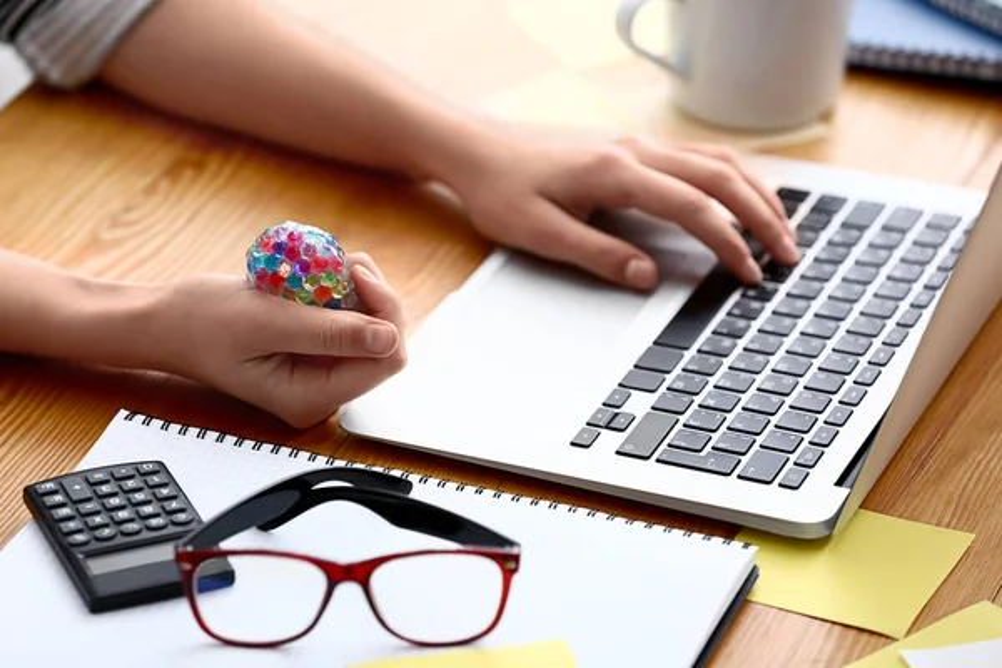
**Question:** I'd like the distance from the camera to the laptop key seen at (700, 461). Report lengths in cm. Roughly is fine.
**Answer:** About 111 cm

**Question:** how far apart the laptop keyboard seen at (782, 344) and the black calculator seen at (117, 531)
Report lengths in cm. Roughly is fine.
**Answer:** About 34 cm

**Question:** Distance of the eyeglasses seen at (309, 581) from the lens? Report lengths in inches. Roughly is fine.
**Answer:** About 41 in

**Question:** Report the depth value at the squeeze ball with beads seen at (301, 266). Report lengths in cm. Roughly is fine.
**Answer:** About 111 cm

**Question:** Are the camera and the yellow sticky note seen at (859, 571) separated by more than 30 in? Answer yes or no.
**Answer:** Yes

